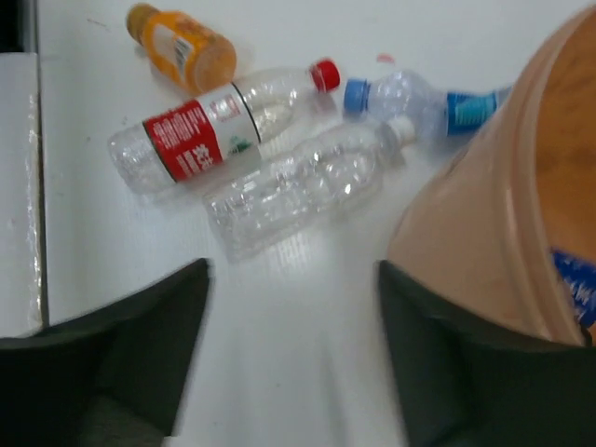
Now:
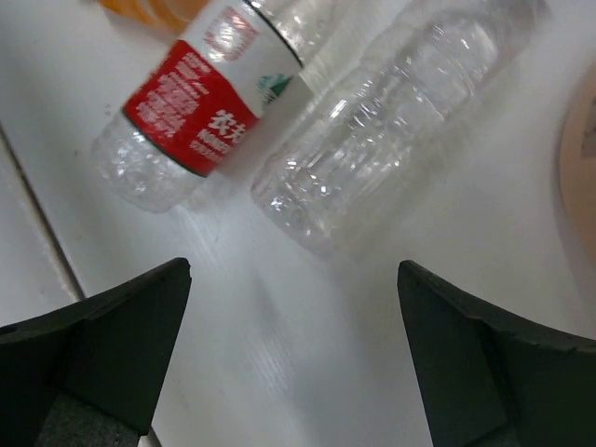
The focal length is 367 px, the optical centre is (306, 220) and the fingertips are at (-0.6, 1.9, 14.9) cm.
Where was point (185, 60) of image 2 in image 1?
[194, 111]
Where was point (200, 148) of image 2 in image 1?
[181, 161]
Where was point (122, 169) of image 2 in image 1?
[129, 154]
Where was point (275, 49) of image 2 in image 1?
[247, 125]
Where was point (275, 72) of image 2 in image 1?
[242, 136]
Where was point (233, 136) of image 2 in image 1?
[203, 163]
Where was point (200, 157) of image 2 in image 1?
[179, 168]
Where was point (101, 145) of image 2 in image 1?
[119, 137]
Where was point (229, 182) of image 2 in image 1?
[187, 194]
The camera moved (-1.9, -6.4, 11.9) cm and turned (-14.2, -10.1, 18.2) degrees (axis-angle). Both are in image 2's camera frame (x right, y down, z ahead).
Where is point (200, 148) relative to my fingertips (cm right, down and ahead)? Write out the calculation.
In image 1: (181, 161)
Lens distortion: small
Without the rotation = (181, 161) rotated by (14.2, 10.1, -18.2) degrees = (217, 102)
Disparity in y = 102 - 148 = -46 px
Pixels from centre = 102 - 220 = -118 px
Depth = (focal length * move down - pixels from centre * move ahead) / disparity = (367 * (-6.4) - (-118) * 11.9) / (-46) = (-2348.8 - (-1404.2)) / (-46) = -944.6 / (-46) = 20.5 cm
Right of the camera = (x - centre x) * depth / focal length = (200 - 306) * 20.5 / 367 = -5.9 cm
Down from the camera = (y - centre y) * depth / focal length = (148 - 220) * 20.5 / 367 = -4.0 cm
Offset = (right, down, depth) - fingertips = (-5.9, -4.0, 20.5) - (-0.6, 1.9, 14.9) = (-5.3, -5.9, 5.6) cm
Between the fingers? no
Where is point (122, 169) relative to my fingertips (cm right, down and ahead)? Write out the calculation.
In image 1: (129, 154)
Lens distortion: small
Without the rotation = (129, 154) rotated by (14.2, 10.1, -18.2) degrees = (170, 114)
Disparity in y = 114 - 169 = -55 px
Pixels from centre = 114 - 220 = -106 px
Depth = (focal length * move down - pixels from centre * move ahead) / disparity = (367 * (-6.4) - (-106) * 11.9) / (-55) = (-2348.8 - (-1261.4)) / (-55) = -1087.4 / (-55) = 19.8 cm
Right of the camera = (x - centre x) * depth / focal length = (122 - 306) * 19.8 / 367 = -9.9 cm
Down from the camera = (y - centre y) * depth / focal length = (169 - 220) * 19.8 / 367 = -2.8 cm
Offset = (right, down, depth) - fingertips = (-9.9, -2.8, 19.8) - (-0.6, 1.9, 14.9) = (-9.3, -4.7, 4.9) cm
Between the fingers? no
